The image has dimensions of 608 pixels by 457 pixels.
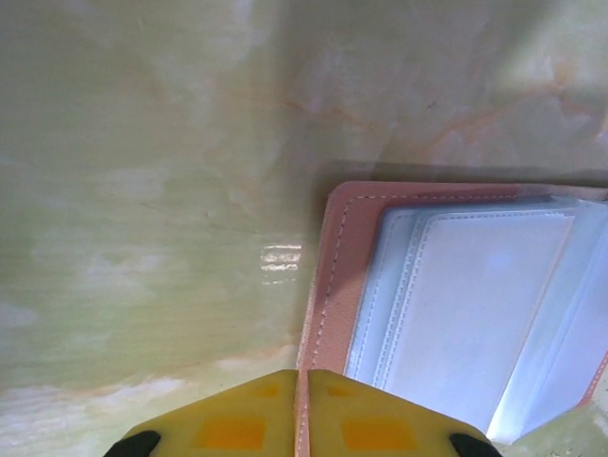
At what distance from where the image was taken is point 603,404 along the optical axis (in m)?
0.23

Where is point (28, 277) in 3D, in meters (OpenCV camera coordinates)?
(-0.049, 0.009, 0.073)

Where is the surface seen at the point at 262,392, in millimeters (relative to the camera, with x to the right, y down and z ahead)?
(-8, 31, 78)

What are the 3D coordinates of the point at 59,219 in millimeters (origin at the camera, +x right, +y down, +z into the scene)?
(-42, -1, 71)

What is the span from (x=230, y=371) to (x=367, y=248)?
0.04m

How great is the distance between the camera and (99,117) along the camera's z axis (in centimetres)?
6.8

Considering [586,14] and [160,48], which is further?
[586,14]

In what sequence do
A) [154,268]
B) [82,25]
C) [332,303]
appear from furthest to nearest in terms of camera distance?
[332,303]
[154,268]
[82,25]

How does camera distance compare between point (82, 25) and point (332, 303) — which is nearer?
point (82, 25)

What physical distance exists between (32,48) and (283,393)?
69mm

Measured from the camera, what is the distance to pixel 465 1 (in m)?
0.09

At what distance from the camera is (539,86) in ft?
0.36

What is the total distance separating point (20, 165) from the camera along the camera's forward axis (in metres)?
0.07

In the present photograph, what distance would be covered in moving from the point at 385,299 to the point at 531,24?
0.244 feet

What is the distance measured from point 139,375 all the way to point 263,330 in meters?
0.03

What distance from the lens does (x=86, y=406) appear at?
0.289 ft

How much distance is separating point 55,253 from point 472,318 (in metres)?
0.11

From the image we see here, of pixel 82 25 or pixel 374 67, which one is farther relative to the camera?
pixel 374 67

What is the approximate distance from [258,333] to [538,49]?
0.320 ft

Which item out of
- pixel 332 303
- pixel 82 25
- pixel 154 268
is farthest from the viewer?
pixel 332 303

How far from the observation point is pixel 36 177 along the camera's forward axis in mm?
67

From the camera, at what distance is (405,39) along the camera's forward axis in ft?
0.28

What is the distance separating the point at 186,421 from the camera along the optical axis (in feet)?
0.22
